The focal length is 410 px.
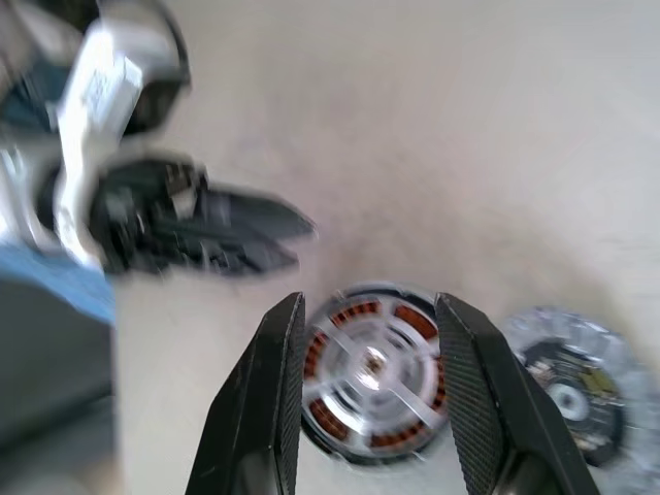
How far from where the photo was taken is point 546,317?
0.200m

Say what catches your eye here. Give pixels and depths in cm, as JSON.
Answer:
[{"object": "lid", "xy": [571, 387], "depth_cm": 18.5}]

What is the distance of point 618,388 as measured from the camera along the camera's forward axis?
0.184m

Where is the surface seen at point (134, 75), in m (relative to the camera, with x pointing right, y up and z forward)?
(-0.080, 0.073, 0.172)

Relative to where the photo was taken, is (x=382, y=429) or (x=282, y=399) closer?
(x=282, y=399)

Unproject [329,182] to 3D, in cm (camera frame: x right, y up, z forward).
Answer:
(0.4, 4.7, 29.2)

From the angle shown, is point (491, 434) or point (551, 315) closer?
point (491, 434)

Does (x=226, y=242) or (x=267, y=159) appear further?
(x=267, y=159)

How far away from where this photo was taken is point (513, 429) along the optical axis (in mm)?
61

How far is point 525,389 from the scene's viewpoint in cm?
6.8

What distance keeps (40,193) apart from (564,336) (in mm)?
259

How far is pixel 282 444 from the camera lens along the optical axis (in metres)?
0.062

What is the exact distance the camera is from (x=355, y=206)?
10.91 inches

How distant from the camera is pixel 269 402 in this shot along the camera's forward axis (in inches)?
2.55

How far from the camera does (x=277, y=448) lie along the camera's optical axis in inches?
2.41

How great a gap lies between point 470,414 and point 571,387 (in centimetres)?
14.6

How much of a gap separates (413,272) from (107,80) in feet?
0.596

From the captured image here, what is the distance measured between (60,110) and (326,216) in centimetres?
15.8
